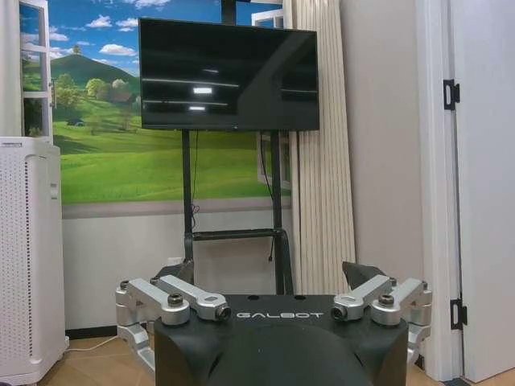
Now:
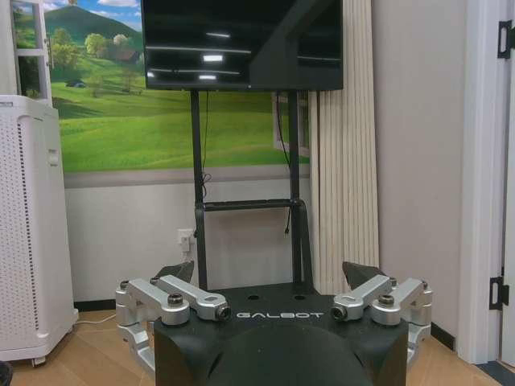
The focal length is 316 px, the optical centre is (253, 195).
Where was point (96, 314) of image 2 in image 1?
[87, 341]
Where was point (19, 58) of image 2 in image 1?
[25, 99]
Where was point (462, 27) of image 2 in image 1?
[415, 83]
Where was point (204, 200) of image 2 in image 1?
[193, 230]
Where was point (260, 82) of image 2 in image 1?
[245, 123]
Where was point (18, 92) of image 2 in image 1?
[22, 131]
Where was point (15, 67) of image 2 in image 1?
[21, 108]
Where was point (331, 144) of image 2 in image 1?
[310, 178]
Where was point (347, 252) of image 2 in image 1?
[327, 278]
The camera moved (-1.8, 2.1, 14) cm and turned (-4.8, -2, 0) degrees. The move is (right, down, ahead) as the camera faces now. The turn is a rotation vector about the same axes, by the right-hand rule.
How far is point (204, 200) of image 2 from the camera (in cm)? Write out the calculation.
Same point in image 1: (193, 230)
Lens distortion: small
Corrected for the turn = (193, 230) rotated by (4.8, 2, 0) degrees = (205, 203)
Shift in y = 203 - 200 = 3 px, too small to triangulate
Depth: about 178.7 cm
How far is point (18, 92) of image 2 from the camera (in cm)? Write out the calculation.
Same point in image 1: (22, 131)
Lens distortion: small
Corrected for the turn = (22, 131) rotated by (4.8, 2, 0) degrees = (34, 105)
Shift in x = 34 - 18 = 16 px
Pixels from centre = 34 - 253 = -219 px
Depth = (focal length * move right - pixels from centre * move ahead) / shift = (316 * (-1.8) - (-219) * 14) / 16 = (-568.8 - (-3066)) / 16 = 2497.2 / 16 = 156.1 cm
